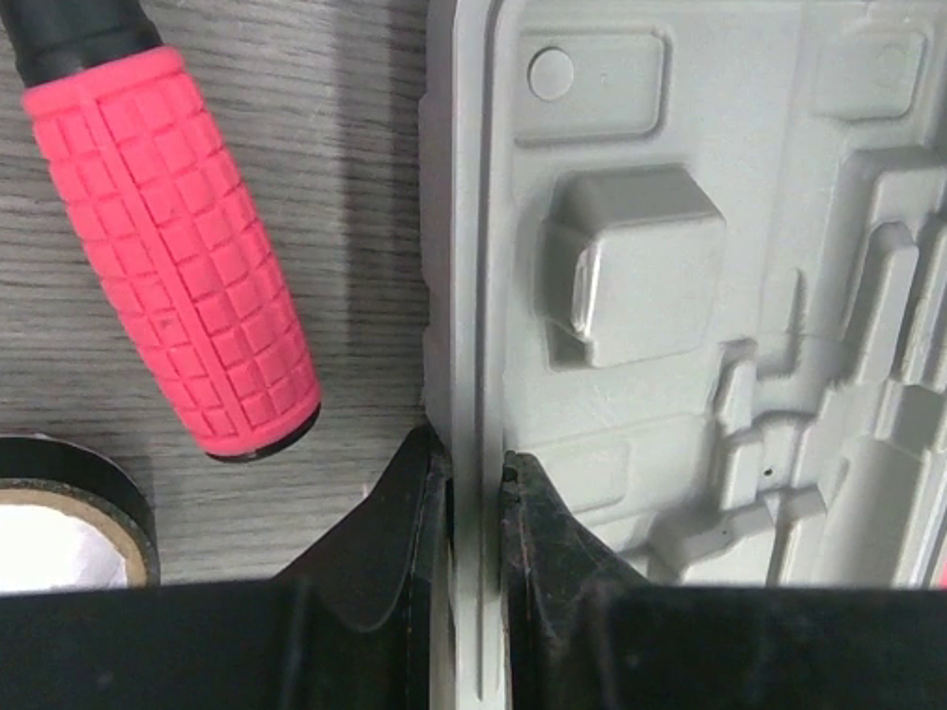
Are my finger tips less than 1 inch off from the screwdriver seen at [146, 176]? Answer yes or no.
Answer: no
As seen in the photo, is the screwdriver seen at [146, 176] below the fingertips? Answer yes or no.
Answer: no
